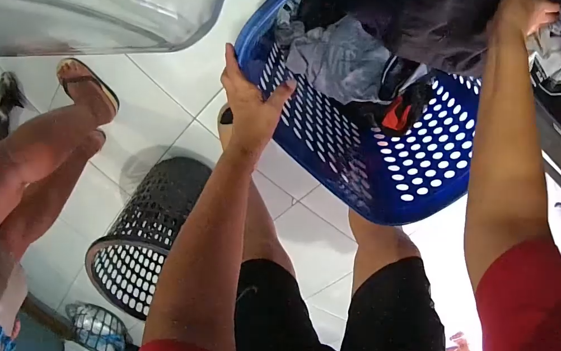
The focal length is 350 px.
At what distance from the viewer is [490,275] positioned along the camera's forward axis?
0.746 ft

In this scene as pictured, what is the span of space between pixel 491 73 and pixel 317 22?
0.453 metres

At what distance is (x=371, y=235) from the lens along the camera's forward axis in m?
0.616

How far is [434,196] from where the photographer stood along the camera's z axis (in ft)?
1.913

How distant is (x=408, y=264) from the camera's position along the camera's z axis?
1.820ft

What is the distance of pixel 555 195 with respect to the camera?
709mm

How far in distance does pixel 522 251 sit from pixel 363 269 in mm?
390

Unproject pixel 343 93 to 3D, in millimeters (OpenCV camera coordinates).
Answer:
(131, -174, 710)

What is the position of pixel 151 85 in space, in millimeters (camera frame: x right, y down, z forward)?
(-368, -233, 894)

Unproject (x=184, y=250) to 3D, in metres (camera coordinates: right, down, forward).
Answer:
(-0.092, 0.071, 0.311)

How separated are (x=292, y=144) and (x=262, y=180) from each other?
56.5 cm

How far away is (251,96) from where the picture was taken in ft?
1.346

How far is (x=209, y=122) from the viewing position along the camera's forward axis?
93.5 centimetres

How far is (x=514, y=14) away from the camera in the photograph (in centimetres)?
27.0

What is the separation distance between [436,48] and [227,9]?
21.34 inches

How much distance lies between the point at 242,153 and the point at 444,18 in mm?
294

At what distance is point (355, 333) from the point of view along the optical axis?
0.536m
